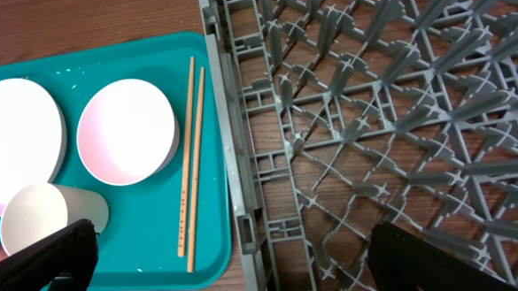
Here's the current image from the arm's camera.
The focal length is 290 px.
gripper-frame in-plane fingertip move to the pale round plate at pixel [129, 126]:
0.13 m left and 0.07 m down
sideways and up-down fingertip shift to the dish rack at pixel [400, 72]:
0.16 m right and 0.01 m up
